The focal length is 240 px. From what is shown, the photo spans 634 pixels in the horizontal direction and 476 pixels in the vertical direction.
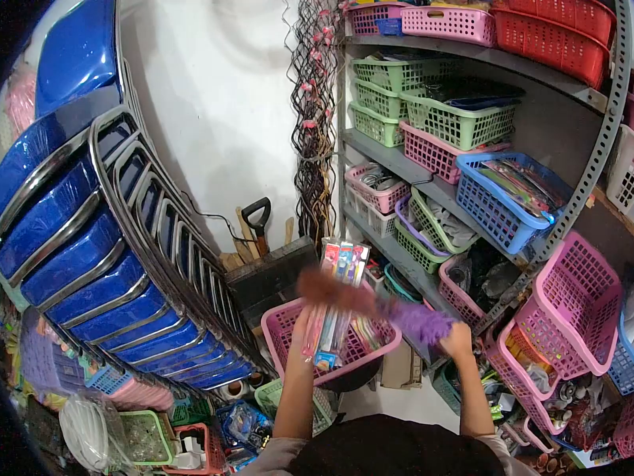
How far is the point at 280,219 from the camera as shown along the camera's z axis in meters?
1.27

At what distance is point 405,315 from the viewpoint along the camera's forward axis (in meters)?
0.44

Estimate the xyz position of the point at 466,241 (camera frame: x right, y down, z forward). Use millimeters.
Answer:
(531, 13, 752)

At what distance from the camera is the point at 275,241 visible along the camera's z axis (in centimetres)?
135.5

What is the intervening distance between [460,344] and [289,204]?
101.2 centimetres

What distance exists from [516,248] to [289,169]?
95.9 cm

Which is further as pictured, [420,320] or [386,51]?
[386,51]

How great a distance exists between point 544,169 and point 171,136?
4.463 ft

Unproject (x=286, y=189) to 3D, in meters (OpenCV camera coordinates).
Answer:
(-0.152, -0.233, 1.158)

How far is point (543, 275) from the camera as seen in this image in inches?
13.51

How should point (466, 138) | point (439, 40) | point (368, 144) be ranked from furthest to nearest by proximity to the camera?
point (368, 144) > point (466, 138) > point (439, 40)

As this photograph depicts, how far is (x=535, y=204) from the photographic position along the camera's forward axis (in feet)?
1.27

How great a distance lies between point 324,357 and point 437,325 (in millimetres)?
248

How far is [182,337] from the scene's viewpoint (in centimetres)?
54.9

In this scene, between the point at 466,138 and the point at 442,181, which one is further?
the point at 442,181

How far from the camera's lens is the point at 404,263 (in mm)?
1040

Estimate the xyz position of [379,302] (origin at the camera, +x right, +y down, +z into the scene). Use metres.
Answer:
(0.118, 0.124, 0.441)

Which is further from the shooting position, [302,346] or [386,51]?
[386,51]

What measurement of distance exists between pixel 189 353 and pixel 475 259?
108.4 cm

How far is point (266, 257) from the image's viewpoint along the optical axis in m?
1.10

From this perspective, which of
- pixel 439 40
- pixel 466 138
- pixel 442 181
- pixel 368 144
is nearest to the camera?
pixel 439 40

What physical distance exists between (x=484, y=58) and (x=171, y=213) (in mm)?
984

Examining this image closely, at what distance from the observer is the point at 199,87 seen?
27.48 inches
